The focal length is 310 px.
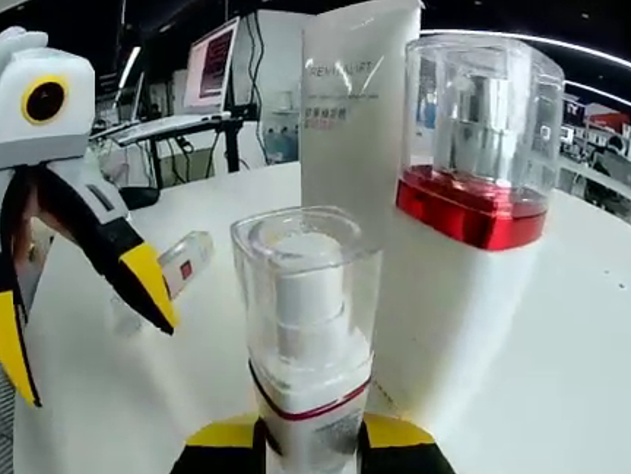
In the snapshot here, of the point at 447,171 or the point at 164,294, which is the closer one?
the point at 447,171

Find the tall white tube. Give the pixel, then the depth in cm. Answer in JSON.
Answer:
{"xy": [354, 98], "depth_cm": 9.9}

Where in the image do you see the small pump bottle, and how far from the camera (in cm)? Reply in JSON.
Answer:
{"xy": [307, 354], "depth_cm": 6.2}

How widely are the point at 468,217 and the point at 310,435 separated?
6.9 cm

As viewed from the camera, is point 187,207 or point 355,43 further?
point 187,207

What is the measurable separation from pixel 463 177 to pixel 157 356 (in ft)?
0.683

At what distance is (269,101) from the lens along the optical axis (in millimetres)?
4357

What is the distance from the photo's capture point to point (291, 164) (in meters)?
0.726

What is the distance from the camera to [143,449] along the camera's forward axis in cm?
11.6

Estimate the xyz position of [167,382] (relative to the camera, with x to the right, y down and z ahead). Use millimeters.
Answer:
(-94, 88, 162)

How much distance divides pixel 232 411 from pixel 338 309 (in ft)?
0.418

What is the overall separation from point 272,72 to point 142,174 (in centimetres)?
346.1

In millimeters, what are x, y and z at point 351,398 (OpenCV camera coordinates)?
(9, 41, 71)

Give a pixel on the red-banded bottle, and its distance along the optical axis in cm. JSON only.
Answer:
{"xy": [471, 245], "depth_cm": 6.5}

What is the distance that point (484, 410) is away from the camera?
0.139 meters

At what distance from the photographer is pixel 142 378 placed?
0.163m

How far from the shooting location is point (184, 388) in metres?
0.159

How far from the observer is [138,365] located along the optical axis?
17.3cm

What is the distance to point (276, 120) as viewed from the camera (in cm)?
436.7

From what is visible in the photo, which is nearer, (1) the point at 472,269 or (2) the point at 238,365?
(1) the point at 472,269

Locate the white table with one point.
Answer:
(609, 413)
